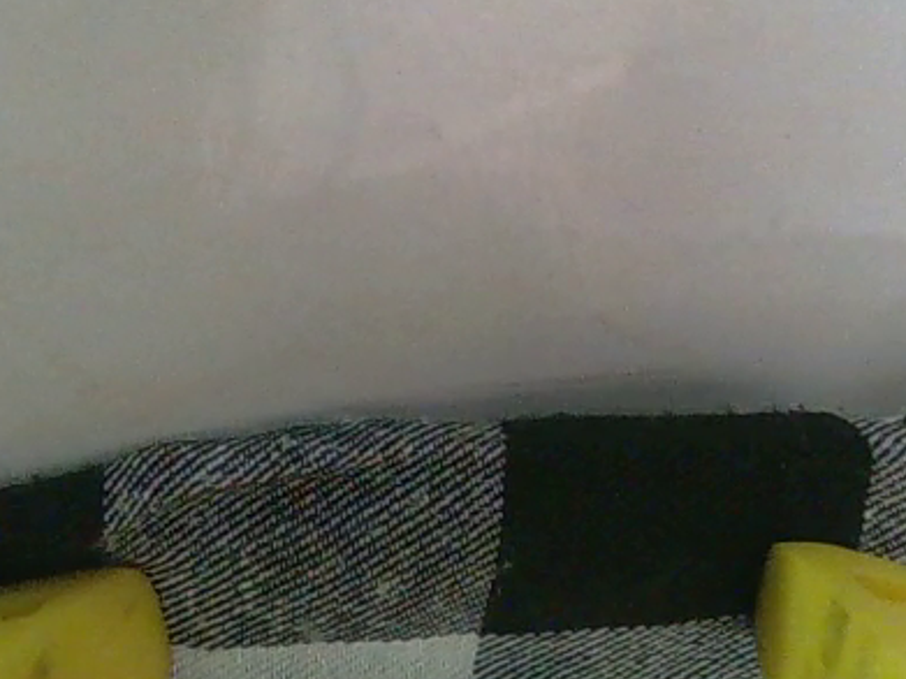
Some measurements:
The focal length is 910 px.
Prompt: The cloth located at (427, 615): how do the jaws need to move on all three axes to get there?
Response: 0.1 centimetres left / 0.1 centimetres down / 0.2 centimetres back

